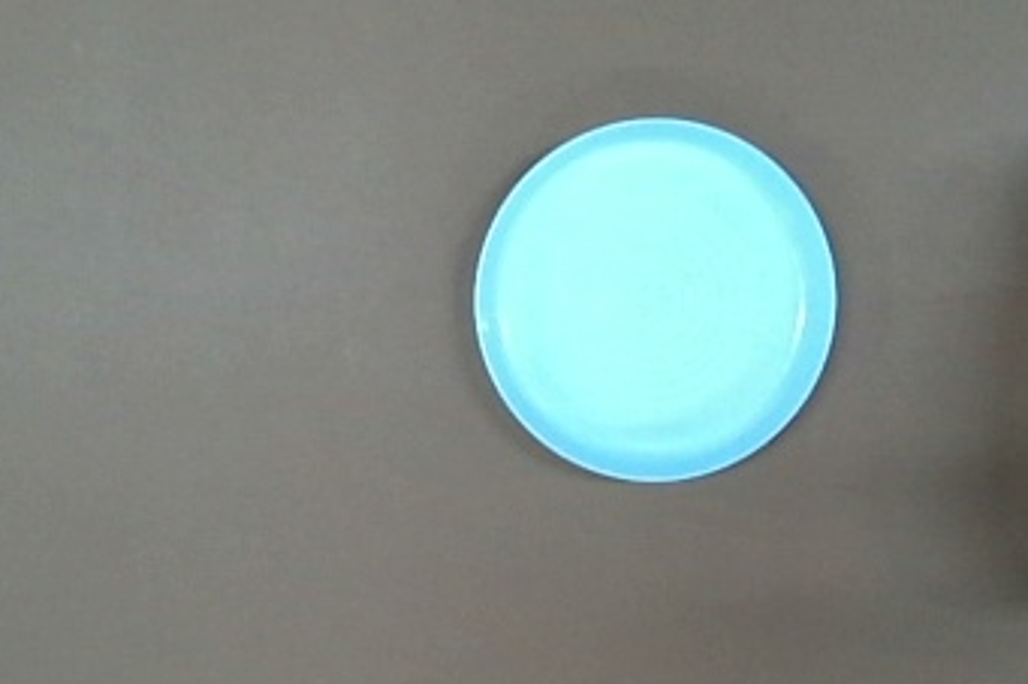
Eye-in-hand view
For the blue plate near (655,299), the width is 188 millimeters.
